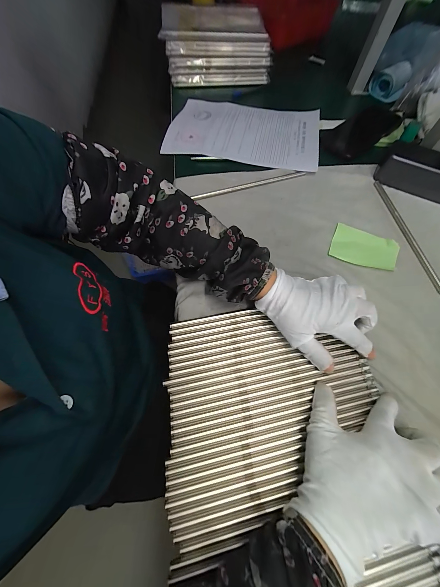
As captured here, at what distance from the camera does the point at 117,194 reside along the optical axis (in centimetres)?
20.7

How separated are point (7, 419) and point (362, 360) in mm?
321

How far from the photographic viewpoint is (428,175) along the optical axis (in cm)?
38.7

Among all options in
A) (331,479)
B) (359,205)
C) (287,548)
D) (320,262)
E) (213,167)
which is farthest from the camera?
(213,167)

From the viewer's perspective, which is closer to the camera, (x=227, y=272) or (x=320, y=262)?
(x=227, y=272)

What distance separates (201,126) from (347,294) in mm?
443

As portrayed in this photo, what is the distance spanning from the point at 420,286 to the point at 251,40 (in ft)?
2.241

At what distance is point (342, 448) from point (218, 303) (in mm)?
191

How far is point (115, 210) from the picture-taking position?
0.211 m

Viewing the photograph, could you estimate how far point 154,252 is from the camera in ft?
0.869

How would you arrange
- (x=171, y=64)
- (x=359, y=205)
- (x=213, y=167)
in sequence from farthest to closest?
(x=171, y=64) → (x=213, y=167) → (x=359, y=205)

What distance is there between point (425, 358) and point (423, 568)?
195 millimetres

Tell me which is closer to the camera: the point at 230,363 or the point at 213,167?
the point at 230,363

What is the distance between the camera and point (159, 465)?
35.3 cm

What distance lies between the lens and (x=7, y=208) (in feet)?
0.499

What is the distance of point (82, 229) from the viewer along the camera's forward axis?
8.43 inches

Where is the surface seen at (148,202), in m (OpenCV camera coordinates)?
(-0.070, -0.089, 0.224)

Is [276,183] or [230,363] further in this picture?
[276,183]

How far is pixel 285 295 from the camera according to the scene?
0.255 metres

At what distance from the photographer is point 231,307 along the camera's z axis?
0.296 metres

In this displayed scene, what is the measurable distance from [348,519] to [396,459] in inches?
2.52

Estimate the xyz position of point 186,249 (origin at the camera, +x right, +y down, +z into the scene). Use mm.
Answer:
(-35, -46, 244)

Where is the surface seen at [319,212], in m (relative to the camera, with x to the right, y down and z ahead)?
(0.164, -0.133, 0.379)
